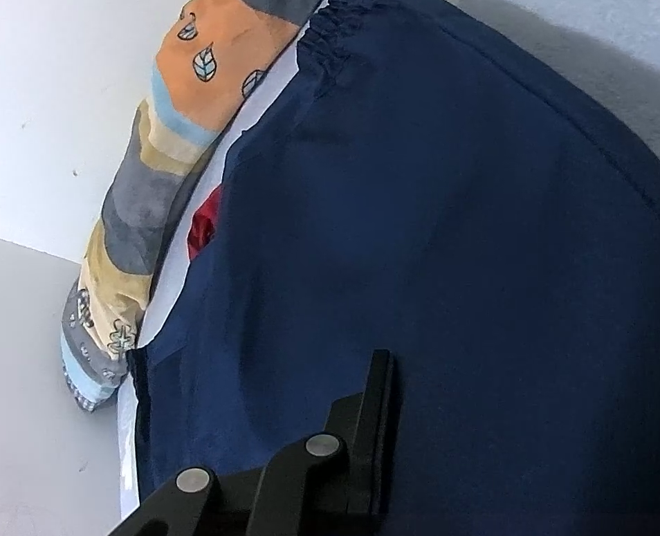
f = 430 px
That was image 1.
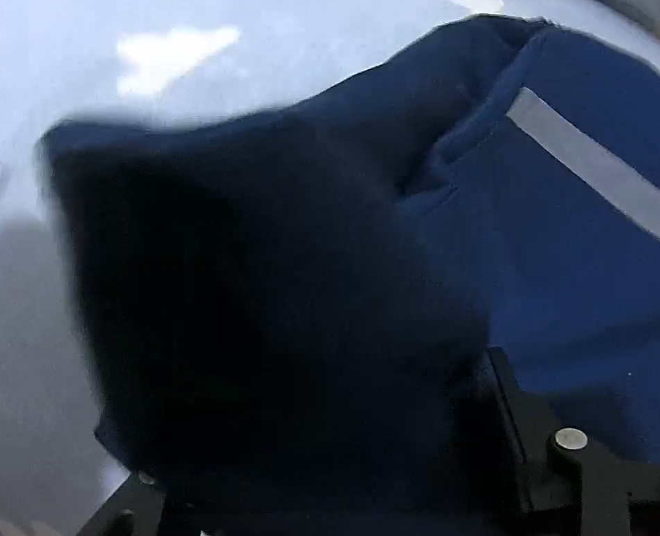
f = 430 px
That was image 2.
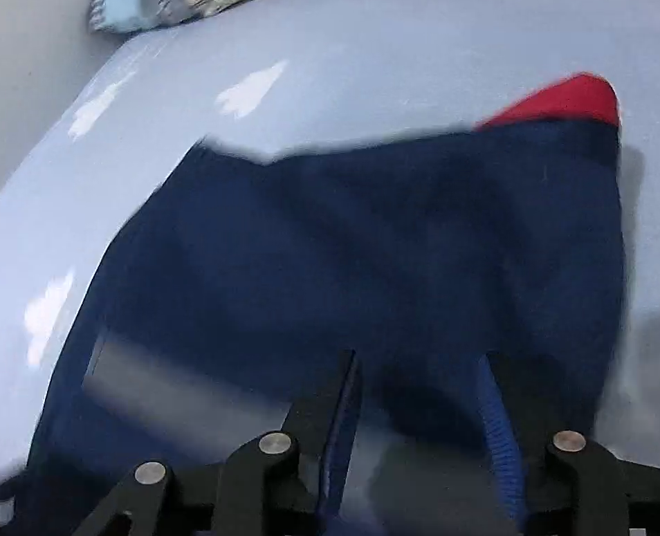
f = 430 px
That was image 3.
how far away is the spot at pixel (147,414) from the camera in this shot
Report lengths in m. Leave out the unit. 0.173
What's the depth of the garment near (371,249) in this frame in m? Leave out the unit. 0.159
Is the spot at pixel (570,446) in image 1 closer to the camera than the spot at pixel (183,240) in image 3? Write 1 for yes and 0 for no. 1
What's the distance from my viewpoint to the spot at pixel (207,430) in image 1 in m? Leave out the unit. 0.237
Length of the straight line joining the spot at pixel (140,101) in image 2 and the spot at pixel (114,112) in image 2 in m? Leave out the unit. 0.018
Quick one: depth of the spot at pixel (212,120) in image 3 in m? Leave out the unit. 0.385
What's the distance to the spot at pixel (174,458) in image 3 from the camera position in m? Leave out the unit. 0.161
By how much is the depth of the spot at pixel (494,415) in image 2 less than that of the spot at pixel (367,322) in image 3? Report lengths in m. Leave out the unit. 0.070
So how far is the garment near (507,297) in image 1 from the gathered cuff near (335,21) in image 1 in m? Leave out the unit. 0.198
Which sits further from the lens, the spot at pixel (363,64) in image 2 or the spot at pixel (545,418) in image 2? spot at pixel (363,64) in image 2
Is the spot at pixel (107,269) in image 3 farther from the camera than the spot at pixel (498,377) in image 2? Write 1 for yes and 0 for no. 1
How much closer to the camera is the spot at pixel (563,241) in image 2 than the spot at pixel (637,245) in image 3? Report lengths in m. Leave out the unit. 0.029
